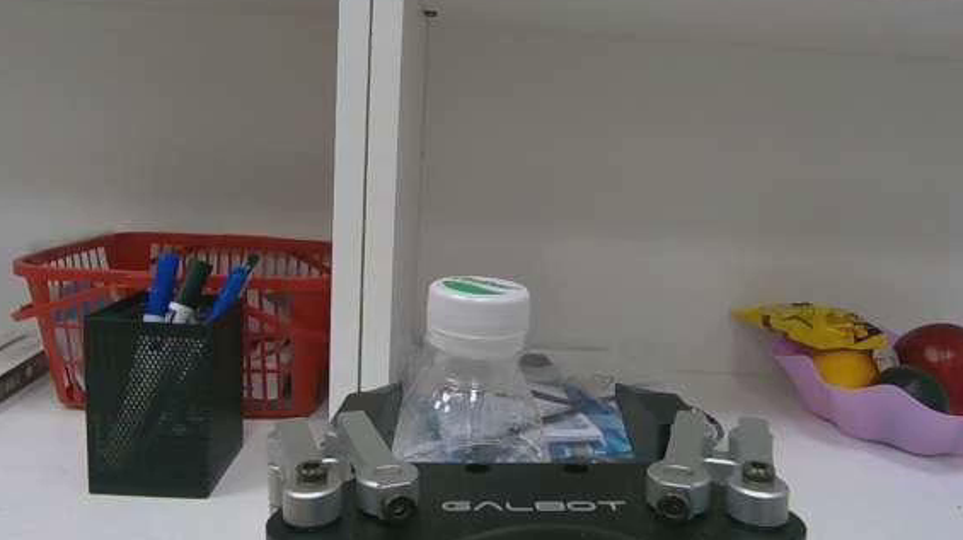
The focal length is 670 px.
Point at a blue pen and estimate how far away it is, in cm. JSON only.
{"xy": [162, 290], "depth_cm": 44.1}
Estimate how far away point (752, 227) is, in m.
0.662
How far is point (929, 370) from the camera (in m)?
0.565
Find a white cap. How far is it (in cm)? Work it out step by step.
Pixel: (479, 315)
Edge pixels: (429, 314), (529, 321)
Span in the image = √((529 − 429)² + (321 − 314)²) = 100 px
Real span ≈ 3.3 cm
Depth = focal length × real span ÷ span in the image = 670 × 3.3 ÷ 100 = 22.1 cm
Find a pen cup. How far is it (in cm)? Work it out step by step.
Pixel: (166, 382)
Edge pixels: (87, 396), (241, 396)
Span in the image = 241 − 87 = 154 px
Real span ≈ 9.0 cm
Depth = focal length × real span ÷ span in the image = 670 × 9.0 ÷ 154 = 39.2 cm
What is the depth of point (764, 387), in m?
0.656
